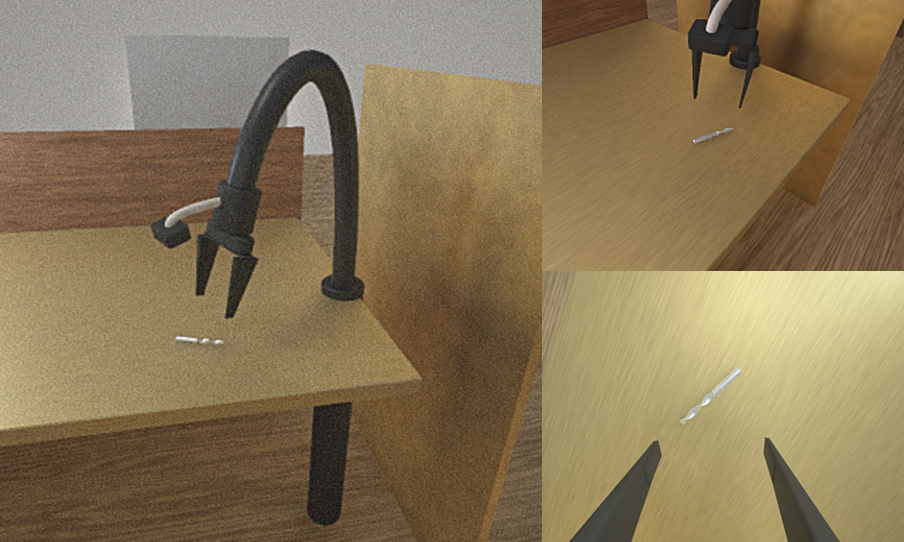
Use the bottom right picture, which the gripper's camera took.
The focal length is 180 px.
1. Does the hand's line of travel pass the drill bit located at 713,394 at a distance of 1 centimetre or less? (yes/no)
No.
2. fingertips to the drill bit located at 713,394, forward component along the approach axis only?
60 millimetres.
